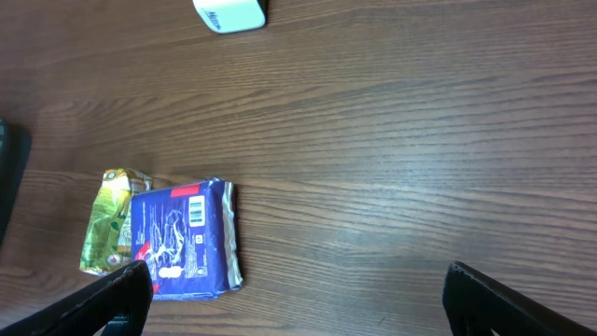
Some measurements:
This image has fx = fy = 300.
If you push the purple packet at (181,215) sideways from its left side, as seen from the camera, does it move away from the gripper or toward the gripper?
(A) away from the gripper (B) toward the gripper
B
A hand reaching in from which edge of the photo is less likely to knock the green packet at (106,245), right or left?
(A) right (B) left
A
